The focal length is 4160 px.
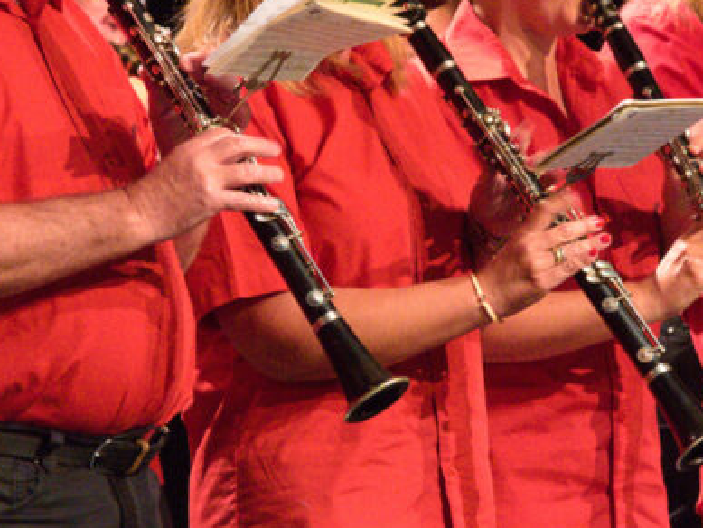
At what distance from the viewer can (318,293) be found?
190 inches

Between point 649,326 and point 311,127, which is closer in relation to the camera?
point 311,127

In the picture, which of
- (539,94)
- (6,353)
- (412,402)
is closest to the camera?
(6,353)

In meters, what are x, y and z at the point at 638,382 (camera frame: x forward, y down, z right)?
(6.10, 0.17, 0.42)

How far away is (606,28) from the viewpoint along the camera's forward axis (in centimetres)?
655

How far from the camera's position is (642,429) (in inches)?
239

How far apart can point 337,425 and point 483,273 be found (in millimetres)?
328

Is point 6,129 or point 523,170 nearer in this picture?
point 6,129

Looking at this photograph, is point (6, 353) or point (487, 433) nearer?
point (6, 353)

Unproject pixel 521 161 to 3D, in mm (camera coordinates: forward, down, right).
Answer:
(5639, -138, 230)

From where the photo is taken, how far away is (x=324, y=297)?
4834 millimetres

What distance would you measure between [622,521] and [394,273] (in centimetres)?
59

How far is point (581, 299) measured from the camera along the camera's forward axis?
585 cm

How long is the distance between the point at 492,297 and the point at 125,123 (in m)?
0.60

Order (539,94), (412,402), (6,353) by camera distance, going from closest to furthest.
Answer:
(6,353), (412,402), (539,94)

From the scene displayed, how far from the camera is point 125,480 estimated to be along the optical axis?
4759 mm

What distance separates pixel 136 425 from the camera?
4722 millimetres

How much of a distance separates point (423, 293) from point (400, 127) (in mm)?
474

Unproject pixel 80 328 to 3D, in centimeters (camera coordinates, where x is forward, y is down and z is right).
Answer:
(460, 7, -30)

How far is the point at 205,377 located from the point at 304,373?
291 millimetres

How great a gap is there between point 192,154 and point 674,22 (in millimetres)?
2955

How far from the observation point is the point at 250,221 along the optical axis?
4.99 m

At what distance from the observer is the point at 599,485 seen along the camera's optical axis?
230 inches
